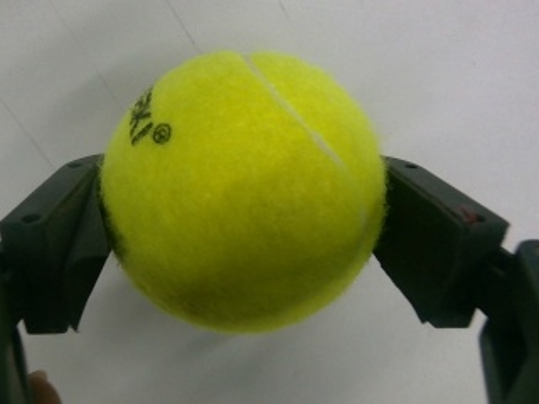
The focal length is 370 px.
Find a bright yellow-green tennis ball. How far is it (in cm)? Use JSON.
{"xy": [243, 177], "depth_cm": 6.6}
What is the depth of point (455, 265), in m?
0.073
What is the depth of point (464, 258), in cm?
7.2
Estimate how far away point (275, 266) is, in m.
0.070
